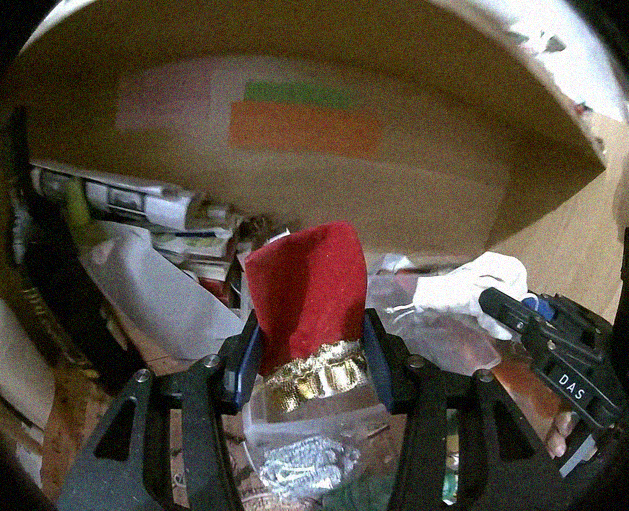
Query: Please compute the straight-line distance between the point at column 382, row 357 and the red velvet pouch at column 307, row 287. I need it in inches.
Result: about 2.0 inches
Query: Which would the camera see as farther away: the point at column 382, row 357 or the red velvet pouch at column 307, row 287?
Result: the red velvet pouch at column 307, row 287
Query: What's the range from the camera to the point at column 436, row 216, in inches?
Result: about 15.3 inches
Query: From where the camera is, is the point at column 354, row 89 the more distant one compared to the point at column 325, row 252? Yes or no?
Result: yes
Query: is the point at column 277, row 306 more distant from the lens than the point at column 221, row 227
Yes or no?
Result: no
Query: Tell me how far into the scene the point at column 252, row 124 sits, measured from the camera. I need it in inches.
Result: about 10.6 inches
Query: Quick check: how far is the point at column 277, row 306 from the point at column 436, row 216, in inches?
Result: about 14.9 inches
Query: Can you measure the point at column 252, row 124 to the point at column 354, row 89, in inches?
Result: about 5.5 inches
